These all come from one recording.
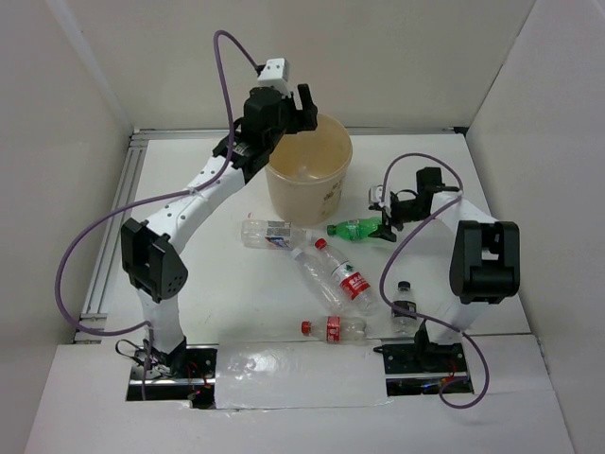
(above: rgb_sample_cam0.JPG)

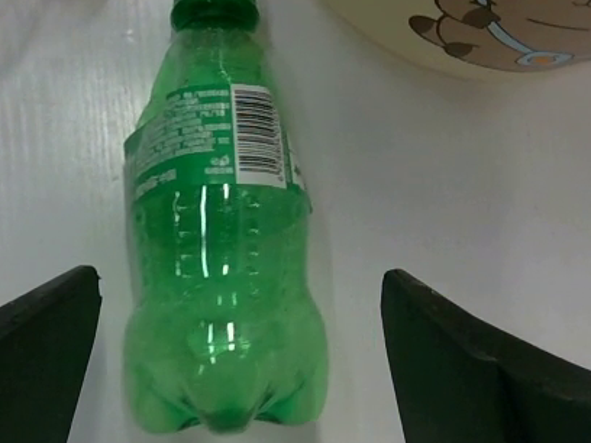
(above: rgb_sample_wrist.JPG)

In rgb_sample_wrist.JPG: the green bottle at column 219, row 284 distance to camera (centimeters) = 15.8
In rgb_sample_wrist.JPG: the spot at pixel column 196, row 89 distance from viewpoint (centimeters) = 16.5
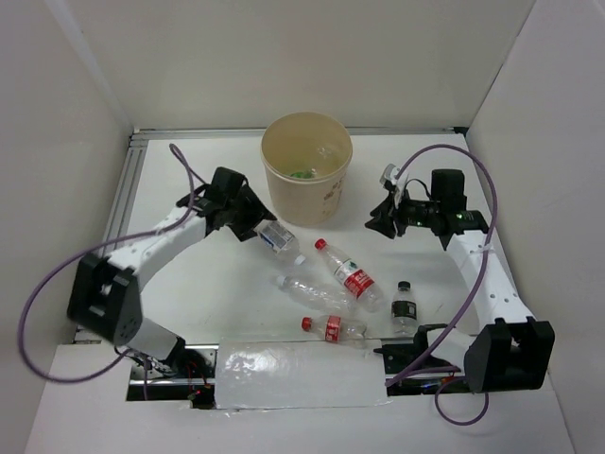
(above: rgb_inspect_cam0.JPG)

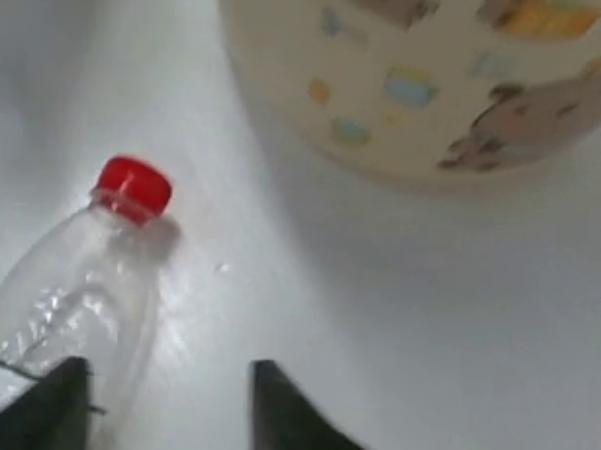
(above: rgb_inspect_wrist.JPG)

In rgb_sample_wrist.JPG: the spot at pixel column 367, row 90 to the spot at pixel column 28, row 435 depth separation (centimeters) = 13.4
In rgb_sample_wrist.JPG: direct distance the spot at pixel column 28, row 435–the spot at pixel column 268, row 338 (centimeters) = 7.0
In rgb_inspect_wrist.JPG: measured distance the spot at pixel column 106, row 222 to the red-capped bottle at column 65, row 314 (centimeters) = 4.3
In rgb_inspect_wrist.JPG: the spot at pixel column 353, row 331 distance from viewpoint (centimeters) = 34.9
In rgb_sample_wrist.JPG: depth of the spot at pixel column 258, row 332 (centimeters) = 15.9
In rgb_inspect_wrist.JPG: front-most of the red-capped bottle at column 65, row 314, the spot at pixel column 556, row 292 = red-capped bottle at column 65, row 314
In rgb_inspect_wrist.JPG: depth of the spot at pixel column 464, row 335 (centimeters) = 35.4
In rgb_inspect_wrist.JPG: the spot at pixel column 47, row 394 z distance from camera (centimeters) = 11.7
